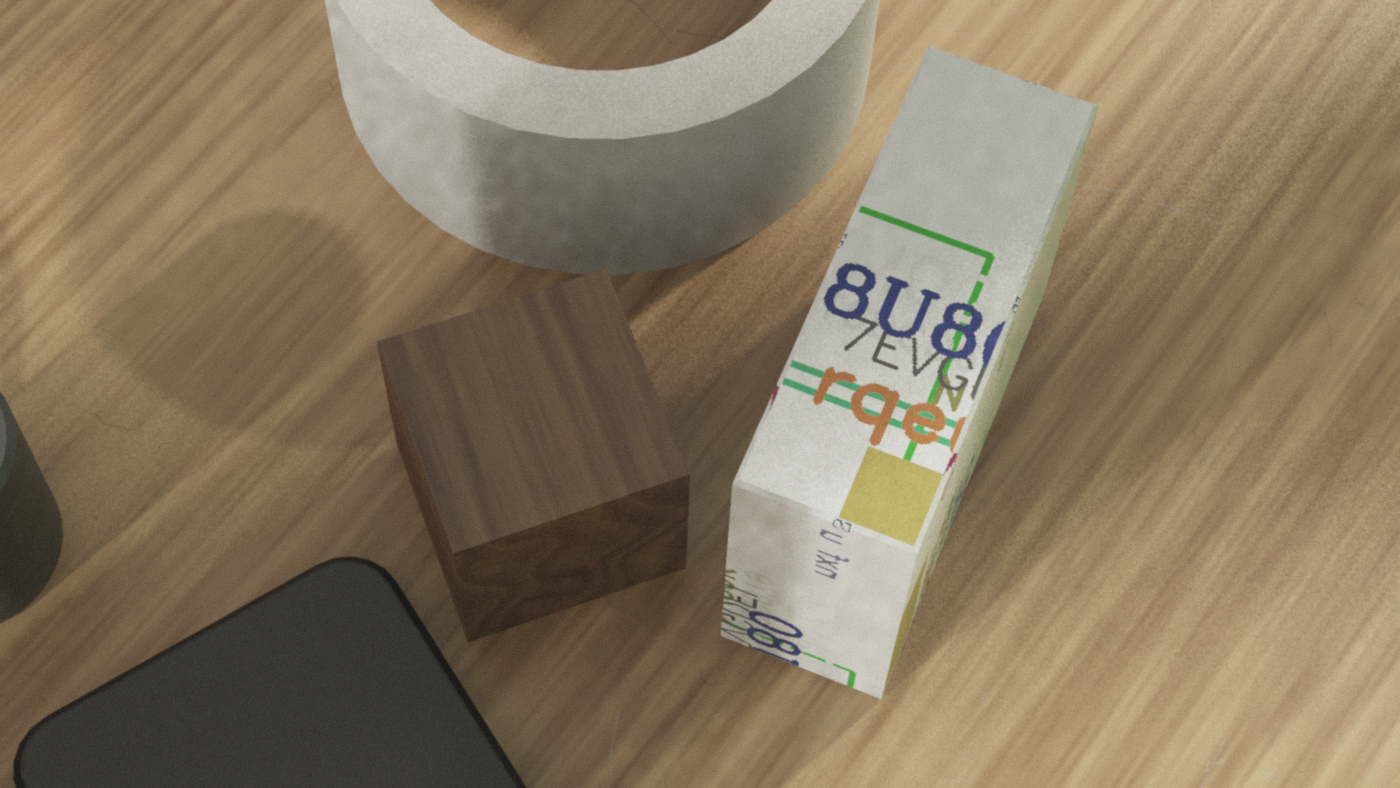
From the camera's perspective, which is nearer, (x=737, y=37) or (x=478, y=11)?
(x=737, y=37)

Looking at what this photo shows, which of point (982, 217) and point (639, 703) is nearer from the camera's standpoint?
point (982, 217)

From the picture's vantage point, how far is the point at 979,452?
1.546 ft

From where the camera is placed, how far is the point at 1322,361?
484mm

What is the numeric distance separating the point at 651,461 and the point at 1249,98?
0.510 ft

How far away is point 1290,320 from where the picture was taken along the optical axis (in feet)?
1.600

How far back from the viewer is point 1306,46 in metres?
0.514

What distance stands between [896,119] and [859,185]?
0.232ft

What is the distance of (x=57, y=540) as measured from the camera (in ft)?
1.503

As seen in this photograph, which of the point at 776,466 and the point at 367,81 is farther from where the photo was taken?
the point at 367,81

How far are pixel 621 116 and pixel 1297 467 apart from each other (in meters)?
0.138

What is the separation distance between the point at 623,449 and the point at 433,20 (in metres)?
0.085

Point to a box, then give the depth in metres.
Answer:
(900, 370), 0.407 metres

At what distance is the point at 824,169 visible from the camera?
0.496 meters

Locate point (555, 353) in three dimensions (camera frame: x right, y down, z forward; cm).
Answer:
(-2.4, -0.7, 43.6)

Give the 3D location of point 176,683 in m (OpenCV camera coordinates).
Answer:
(-0.088, 0.049, 0.444)

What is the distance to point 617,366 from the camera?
436mm

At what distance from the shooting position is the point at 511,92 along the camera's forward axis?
44.9 centimetres
